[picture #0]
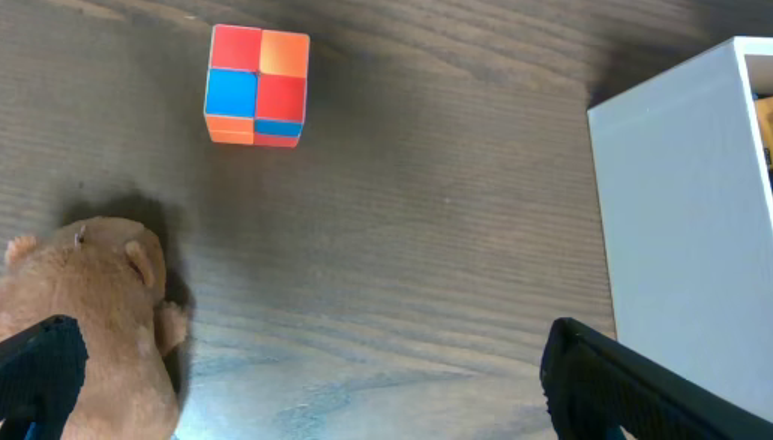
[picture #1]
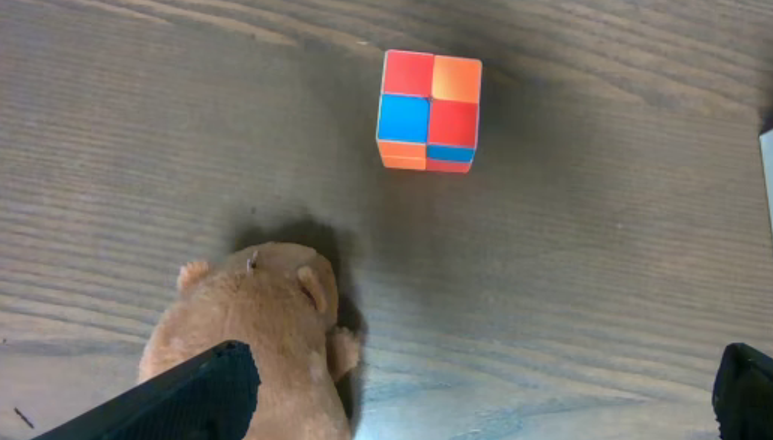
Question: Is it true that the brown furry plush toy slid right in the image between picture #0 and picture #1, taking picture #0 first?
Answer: Yes.

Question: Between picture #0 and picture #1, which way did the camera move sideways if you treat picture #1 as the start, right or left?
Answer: Right.

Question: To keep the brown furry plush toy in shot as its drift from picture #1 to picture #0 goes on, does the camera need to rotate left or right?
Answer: Left.

